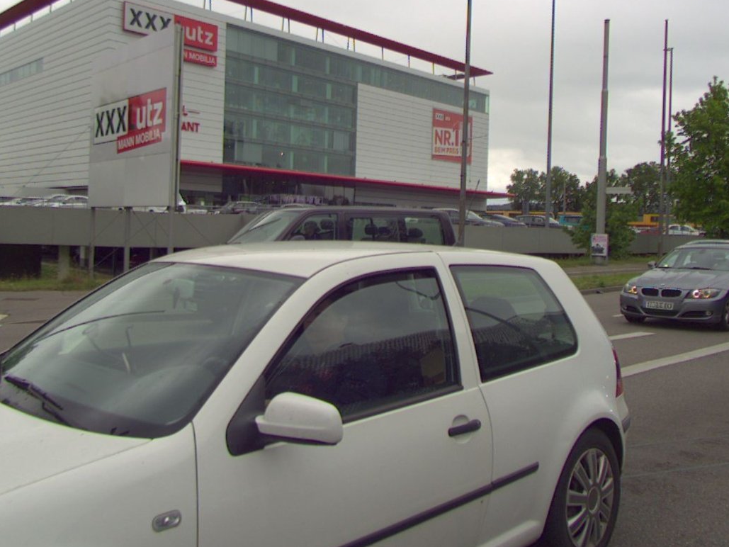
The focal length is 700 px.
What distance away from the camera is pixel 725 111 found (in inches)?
1691

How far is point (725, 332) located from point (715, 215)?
3545 cm

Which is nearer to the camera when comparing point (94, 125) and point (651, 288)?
point (651, 288)

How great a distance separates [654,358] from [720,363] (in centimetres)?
71

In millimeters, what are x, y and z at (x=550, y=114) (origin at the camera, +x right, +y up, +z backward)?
(9923, 8297, -38510)

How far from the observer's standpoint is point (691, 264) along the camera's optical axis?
14372 mm

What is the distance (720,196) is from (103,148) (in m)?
37.4

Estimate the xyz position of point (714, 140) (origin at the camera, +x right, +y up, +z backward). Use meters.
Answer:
(20.58, 7.66, -43.18)

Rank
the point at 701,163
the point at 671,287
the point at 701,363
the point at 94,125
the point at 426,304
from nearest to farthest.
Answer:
the point at 426,304 → the point at 701,363 → the point at 671,287 → the point at 94,125 → the point at 701,163

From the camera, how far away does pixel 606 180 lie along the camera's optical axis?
29381mm

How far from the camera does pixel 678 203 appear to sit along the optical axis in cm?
4509

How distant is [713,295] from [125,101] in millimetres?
14267

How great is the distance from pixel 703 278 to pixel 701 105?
119 ft

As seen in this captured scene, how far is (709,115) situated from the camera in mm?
42332

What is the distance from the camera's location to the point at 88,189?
19.8m

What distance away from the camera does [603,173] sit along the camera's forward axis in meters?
29.4

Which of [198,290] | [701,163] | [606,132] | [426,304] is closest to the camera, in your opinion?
[198,290]

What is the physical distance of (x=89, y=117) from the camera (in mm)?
19705

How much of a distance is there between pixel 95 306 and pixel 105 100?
17730 mm

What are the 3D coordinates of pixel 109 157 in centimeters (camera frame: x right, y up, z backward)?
(-708, 309, -1880)

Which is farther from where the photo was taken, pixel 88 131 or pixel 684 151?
pixel 684 151

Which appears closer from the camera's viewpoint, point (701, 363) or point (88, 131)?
point (701, 363)

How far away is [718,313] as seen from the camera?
473 inches
